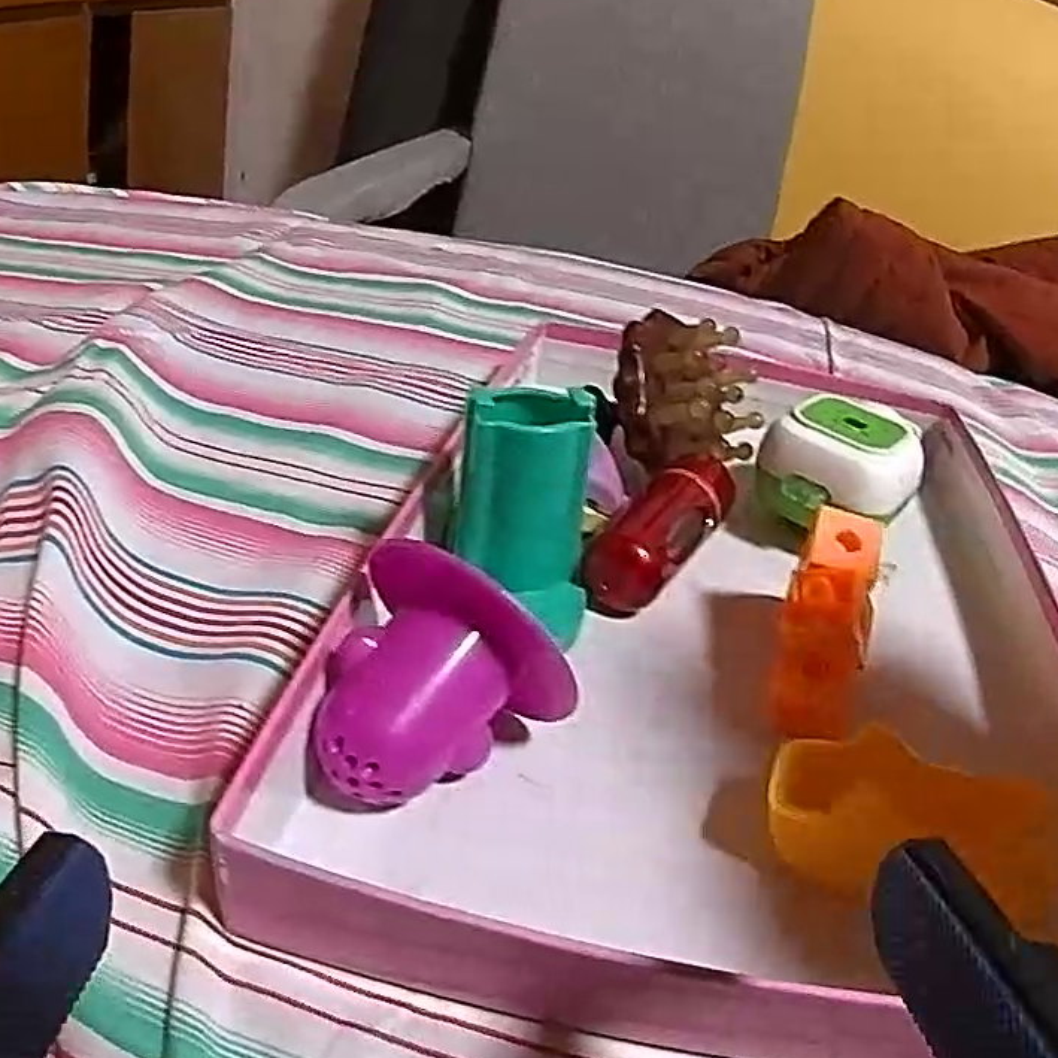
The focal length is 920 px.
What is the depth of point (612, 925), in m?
0.175
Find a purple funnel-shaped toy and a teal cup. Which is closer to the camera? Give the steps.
Purple funnel-shaped toy: at (432, 684), depth ~ 18.7 cm
Teal cup: at (529, 497), depth ~ 24.2 cm
Comparison: 18.7 < 24.2
Closer to the camera: purple funnel-shaped toy
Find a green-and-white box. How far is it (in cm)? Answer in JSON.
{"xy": [842, 460], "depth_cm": 27.8}
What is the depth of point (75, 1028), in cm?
14.1
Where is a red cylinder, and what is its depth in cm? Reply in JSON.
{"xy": [663, 542], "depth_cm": 26.2}
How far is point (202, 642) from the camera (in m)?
0.237
